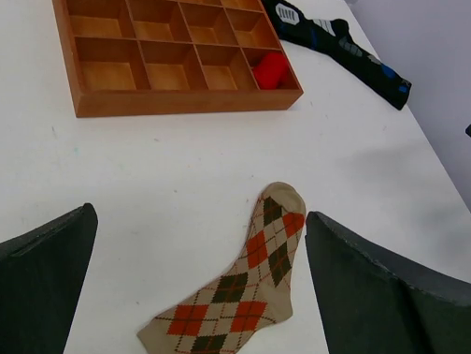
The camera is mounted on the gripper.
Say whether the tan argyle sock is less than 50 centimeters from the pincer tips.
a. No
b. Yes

b

